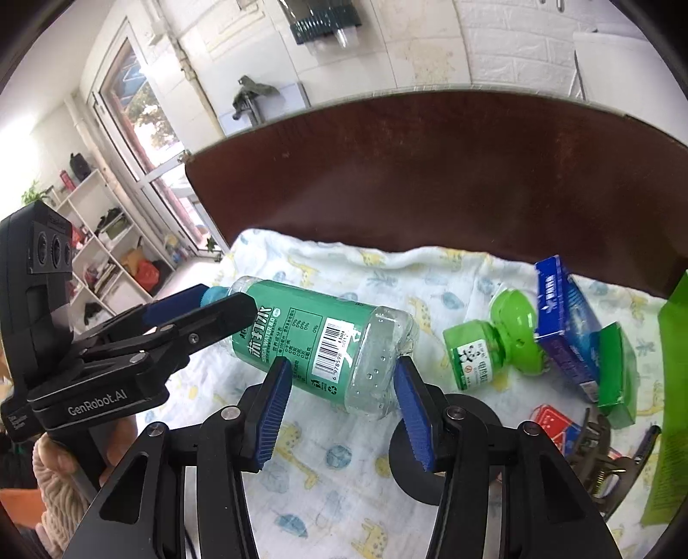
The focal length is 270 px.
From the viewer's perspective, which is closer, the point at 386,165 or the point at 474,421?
the point at 474,421

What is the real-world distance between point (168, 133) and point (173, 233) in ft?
2.948

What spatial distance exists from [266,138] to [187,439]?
0.820 feet

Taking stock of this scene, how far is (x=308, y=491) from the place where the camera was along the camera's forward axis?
15.1 cm

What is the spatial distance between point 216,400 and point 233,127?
91.2cm

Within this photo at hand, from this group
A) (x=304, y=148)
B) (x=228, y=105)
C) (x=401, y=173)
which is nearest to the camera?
(x=401, y=173)

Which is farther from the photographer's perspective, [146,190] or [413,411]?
[146,190]

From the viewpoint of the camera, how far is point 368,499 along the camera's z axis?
13.7cm

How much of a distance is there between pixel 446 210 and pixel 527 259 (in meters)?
0.084

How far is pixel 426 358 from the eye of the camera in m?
0.194

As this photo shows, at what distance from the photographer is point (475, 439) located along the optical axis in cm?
6.0

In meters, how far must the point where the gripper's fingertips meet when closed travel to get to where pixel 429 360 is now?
0.092

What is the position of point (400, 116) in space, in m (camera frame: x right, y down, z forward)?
(0.042, -0.125, 0.153)

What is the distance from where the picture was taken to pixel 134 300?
1658 millimetres

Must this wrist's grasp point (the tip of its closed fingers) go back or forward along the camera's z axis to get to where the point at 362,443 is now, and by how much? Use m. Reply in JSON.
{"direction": "forward", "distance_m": 0.037}

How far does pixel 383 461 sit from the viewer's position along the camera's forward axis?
6.04 inches

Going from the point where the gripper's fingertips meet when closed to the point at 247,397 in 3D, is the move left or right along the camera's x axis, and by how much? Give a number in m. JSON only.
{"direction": "left", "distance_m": 0.035}

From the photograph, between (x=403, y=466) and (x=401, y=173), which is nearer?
(x=403, y=466)

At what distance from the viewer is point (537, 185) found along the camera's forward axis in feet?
0.452

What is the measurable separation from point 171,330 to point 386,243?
8.28 inches

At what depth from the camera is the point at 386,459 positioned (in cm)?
15.4

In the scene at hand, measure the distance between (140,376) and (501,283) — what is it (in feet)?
0.838

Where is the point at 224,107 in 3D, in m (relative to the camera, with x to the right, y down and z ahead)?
(-0.428, -0.678, 0.717)

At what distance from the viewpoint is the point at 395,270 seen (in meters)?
0.252

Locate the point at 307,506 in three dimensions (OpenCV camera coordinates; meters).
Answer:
(-0.025, 0.152, 0.142)

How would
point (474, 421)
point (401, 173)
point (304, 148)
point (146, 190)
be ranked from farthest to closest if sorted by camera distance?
point (146, 190)
point (304, 148)
point (401, 173)
point (474, 421)

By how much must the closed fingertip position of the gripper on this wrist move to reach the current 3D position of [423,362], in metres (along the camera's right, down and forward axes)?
(0.062, 0.016, 0.063)
